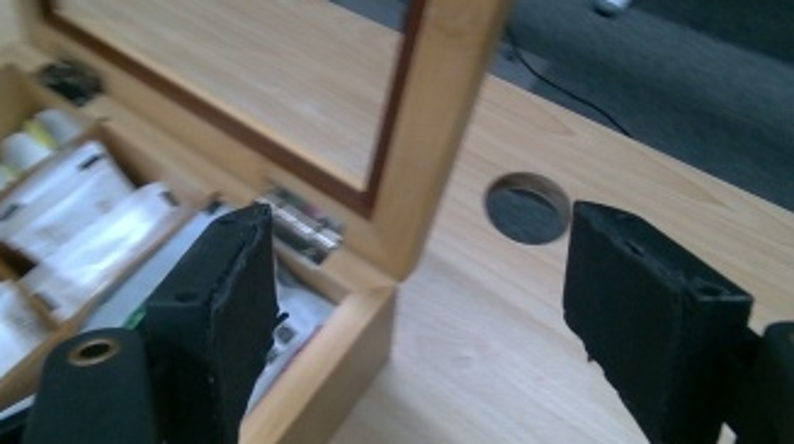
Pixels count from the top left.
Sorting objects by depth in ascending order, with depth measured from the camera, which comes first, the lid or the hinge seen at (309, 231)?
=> The hinge
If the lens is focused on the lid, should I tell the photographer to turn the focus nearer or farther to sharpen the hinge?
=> Nearer
